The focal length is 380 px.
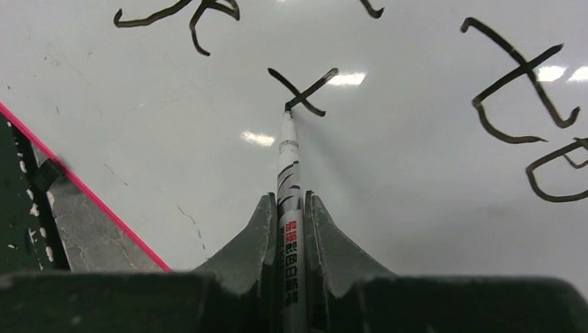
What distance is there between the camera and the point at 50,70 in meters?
0.229

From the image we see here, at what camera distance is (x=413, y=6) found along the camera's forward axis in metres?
0.152

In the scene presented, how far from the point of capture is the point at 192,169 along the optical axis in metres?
0.224

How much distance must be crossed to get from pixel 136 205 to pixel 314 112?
141 mm

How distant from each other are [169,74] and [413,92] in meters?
0.126

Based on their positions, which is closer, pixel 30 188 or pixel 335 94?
pixel 335 94

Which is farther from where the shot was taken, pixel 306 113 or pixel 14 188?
pixel 14 188

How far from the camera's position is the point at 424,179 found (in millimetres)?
180

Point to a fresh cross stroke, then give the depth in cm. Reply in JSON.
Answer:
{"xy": [304, 95], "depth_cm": 18.3}

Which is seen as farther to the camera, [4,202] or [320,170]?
[4,202]

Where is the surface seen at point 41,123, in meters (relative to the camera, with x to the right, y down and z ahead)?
(-0.165, -0.029, 0.250)

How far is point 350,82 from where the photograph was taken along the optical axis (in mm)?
173

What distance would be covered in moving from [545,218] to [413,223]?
0.188ft

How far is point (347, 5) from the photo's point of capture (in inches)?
6.33

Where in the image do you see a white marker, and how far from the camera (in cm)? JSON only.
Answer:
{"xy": [288, 159], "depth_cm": 15.3}

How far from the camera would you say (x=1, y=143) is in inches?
11.02

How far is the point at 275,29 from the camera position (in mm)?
175

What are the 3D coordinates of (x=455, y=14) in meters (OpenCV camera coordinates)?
(0.064, -0.060, 0.149)

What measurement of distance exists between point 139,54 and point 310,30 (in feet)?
0.319
